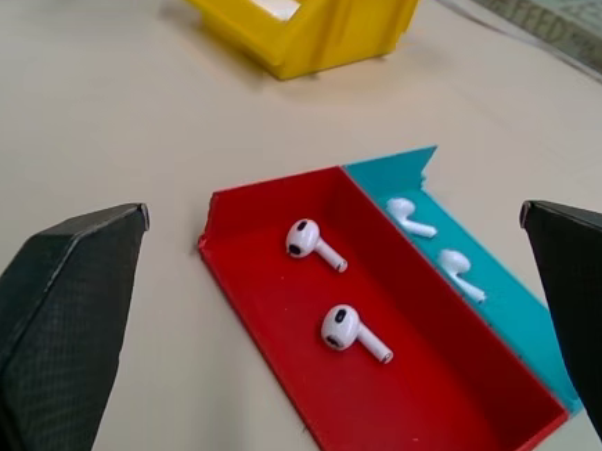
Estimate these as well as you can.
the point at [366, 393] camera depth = 238 mm.
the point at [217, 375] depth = 228 mm.
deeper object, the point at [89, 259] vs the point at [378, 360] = The point at [378, 360].
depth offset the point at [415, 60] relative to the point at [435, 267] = 266 mm.
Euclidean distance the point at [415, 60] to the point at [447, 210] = 228 mm.
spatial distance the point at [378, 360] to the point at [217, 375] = 73 mm.
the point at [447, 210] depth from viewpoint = 350 mm.
